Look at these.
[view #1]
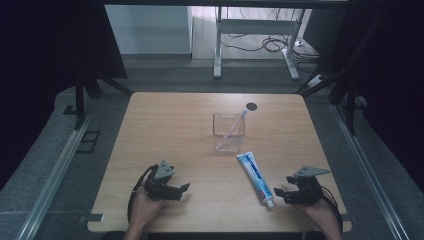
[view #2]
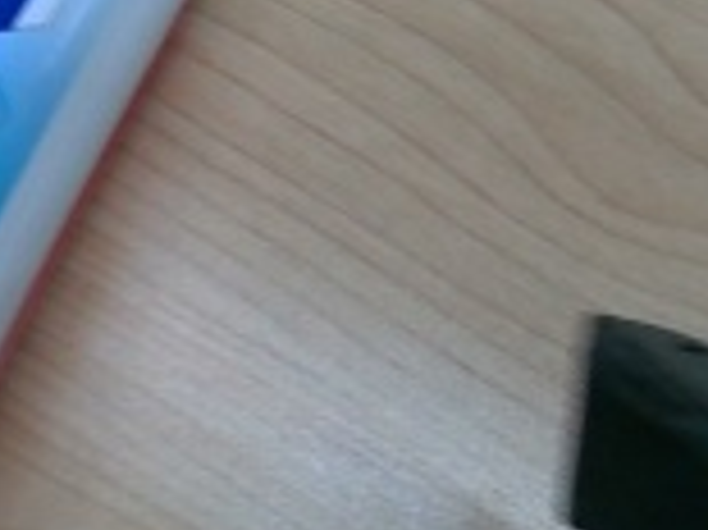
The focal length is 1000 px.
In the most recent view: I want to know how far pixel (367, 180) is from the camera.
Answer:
6 inches, roughly.
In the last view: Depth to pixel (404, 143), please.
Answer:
That's 6 inches.
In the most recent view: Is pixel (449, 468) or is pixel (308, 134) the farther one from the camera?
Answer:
Pixel (308, 134), by depth.
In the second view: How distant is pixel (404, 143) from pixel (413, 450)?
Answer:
Around 2 inches.
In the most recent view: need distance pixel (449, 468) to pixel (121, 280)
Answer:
Around 2 inches.
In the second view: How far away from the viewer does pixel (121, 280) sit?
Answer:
Maybe 6 inches.
